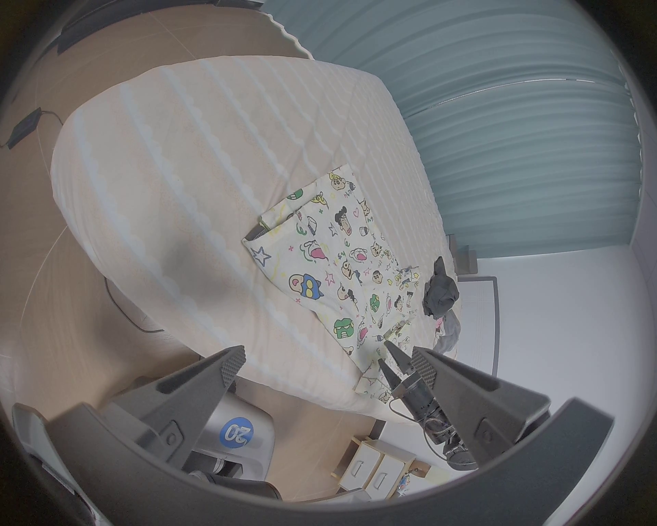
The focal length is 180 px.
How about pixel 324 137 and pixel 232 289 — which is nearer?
pixel 232 289

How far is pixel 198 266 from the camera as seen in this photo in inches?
7.11

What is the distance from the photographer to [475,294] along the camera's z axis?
4.735 ft

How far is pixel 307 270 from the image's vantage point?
0.268 m

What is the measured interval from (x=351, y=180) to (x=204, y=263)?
34.3cm

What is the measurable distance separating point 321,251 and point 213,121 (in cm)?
26.5

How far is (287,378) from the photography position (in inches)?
10.48

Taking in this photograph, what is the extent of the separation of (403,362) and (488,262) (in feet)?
6.949

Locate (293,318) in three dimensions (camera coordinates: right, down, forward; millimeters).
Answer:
(-54, 88, 271)

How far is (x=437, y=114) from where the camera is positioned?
0.939m

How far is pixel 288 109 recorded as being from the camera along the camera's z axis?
28.9 cm

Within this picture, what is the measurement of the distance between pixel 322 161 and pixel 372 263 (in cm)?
26.2

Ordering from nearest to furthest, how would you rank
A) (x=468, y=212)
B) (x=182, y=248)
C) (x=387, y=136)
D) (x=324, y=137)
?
(x=182, y=248)
(x=324, y=137)
(x=387, y=136)
(x=468, y=212)

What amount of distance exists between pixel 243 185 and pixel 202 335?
0.211 m

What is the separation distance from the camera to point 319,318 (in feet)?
0.971

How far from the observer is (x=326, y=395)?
330 millimetres

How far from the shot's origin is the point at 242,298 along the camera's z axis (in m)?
0.218

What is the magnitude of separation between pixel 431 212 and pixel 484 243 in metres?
1.170

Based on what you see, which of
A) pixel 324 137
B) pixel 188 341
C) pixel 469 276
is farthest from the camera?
pixel 469 276

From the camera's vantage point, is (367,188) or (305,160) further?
(367,188)

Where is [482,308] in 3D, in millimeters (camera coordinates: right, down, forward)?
(1442, 426, 1310)

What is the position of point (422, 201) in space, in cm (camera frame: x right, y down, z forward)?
(54.7, -35.4, 92.5)

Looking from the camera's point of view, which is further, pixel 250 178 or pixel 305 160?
pixel 305 160
